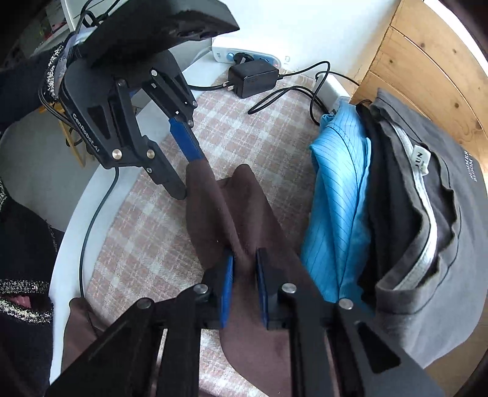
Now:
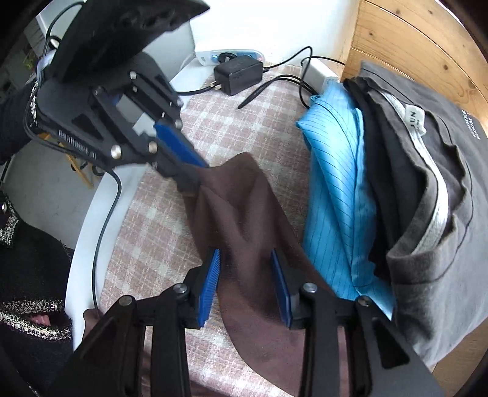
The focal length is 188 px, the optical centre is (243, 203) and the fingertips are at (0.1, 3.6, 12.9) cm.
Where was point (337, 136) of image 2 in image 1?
[346, 165]
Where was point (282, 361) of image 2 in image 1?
[261, 362]
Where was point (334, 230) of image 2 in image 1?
[329, 252]
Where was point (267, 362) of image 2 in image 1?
[248, 363]
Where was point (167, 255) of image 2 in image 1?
[161, 253]
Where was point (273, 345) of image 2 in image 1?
[253, 346]
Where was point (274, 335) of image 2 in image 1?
[256, 336]
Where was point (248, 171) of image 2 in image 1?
[249, 185]
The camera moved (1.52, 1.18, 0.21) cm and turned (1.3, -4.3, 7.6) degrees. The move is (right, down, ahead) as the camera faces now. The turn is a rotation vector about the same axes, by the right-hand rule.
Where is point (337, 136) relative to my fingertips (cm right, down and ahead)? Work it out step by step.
Match in image 1: (346, 165)
Lens distortion: significant, but it mostly cancels in the depth
Without the rotation = (346, 165) rotated by (-1.3, 4.3, -7.6) degrees = (358, 153)
Disparity in x = 358 − 337 = 21 px
Pixels from centre = 358 − 243 = 115 px
Depth = (focal length × move right − pixels from centre × move ahead) ÷ disparity = (188 × 1.52 − 115 × 0.21) ÷ 21 = (285.76 − 24.15) ÷ 21 = 261.61 ÷ 21 = 12.5 cm
Right of the camera ≈ 7.2 cm
Down from the camera ≈ -5.2 cm
From the fingertips = (right, down, depth) − fingertips = (7.2, -5.2, 12.5) − (0.1, 3.6, 12.9) = (7.1, -8.8, -0.4) cm
Between the fingers? no
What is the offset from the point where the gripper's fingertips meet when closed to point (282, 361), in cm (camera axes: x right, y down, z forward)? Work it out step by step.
Match in image 1: (261, 362)
Lens distortion: too large to triangulate
Estimated depth ≈ 11.7 cm
Right of the camera ≈ 3.4 cm
Down from the camera ≈ 13.6 cm
From the fingertips = (right, down, depth) − fingertips = (3.4, 13.6, 11.7) − (0.1, 3.6, 12.9) = (3.3, 10.0, -1.2) cm
Between the fingers? no
